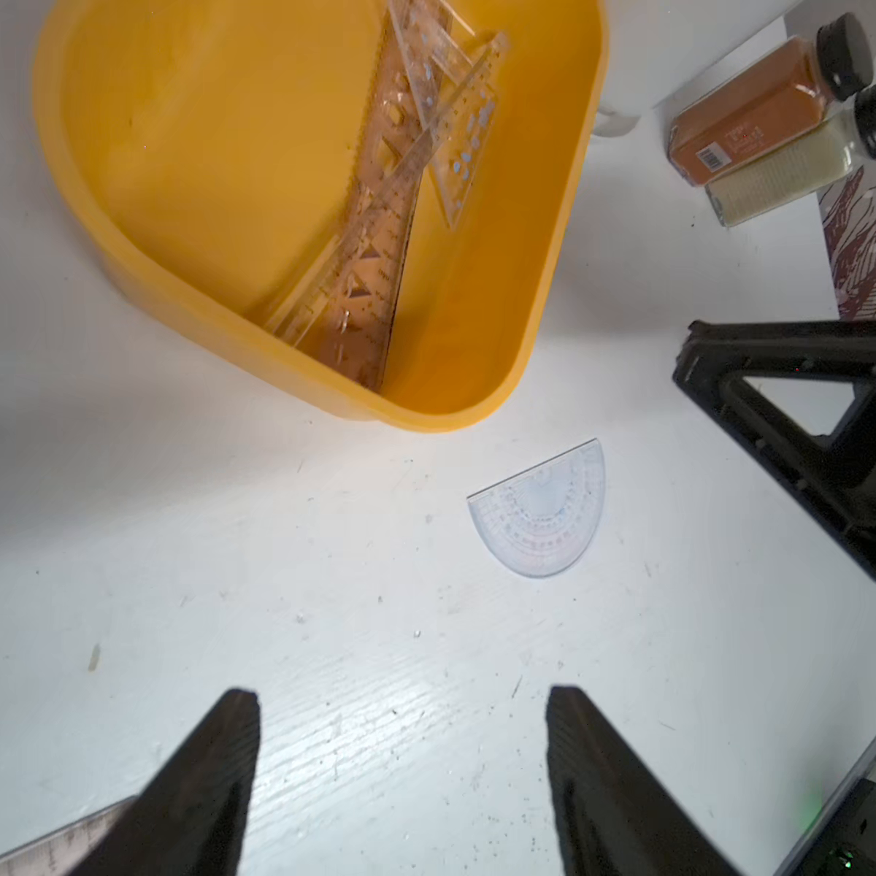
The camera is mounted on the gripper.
the on-screen vertical direction for getting the half-round protractor to the shallow yellow-orange plastic storage box at (196, 101) is up
For the shallow yellow-orange plastic storage box at (196, 101) to get to the half-round protractor, it must be dragged across the image to the right.
